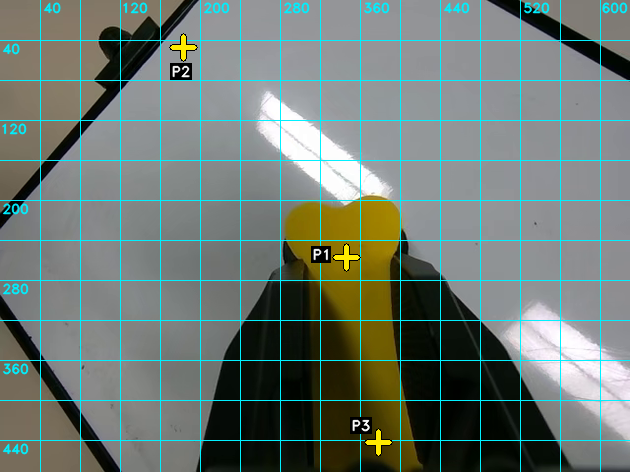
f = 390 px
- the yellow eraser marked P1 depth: 99 mm
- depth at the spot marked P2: 150 mm
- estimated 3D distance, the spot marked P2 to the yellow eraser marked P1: 110 mm
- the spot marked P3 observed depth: 86 mm
